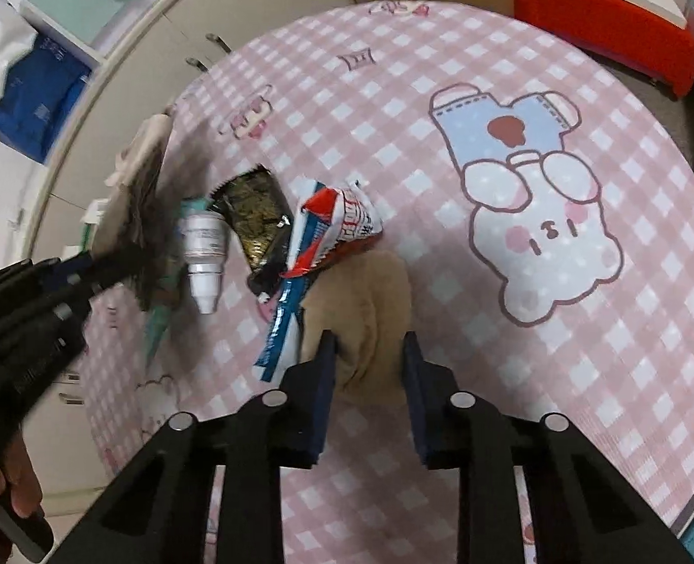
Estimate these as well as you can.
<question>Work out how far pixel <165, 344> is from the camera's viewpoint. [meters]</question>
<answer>0.19 m</answer>
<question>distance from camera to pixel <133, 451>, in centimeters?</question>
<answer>19 cm</answer>
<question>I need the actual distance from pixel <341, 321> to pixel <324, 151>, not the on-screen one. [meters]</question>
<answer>0.10 m</answer>
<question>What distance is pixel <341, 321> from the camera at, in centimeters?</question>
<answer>12 cm</answer>
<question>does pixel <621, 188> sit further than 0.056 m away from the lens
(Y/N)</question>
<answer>Y</answer>
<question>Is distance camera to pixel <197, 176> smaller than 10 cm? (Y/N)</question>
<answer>N</answer>
